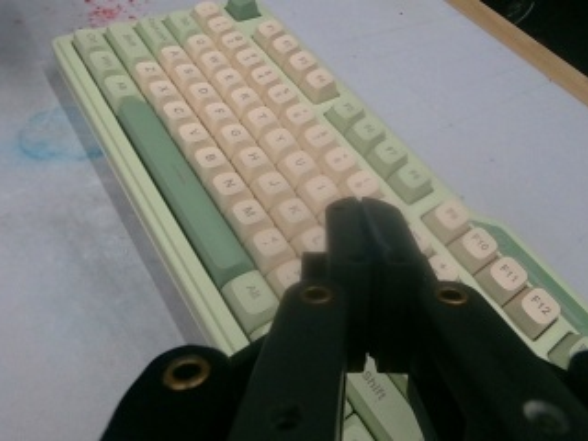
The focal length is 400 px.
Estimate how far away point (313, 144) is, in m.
0.213
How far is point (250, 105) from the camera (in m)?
0.226
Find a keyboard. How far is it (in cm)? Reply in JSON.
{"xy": [241, 138], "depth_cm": 20.9}
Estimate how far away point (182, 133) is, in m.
0.204
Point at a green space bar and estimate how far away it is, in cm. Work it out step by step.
Position in the image: (212, 237)
Edge pixels: (166, 197), (195, 180)
Size in the image = √((195 − 166)² + (197 − 180)²) = 34 px
Real size ≈ 1.5 cm
Depth = focal length × real size ÷ size in the image = 400 × 1.5 ÷ 34 = 17.6 cm
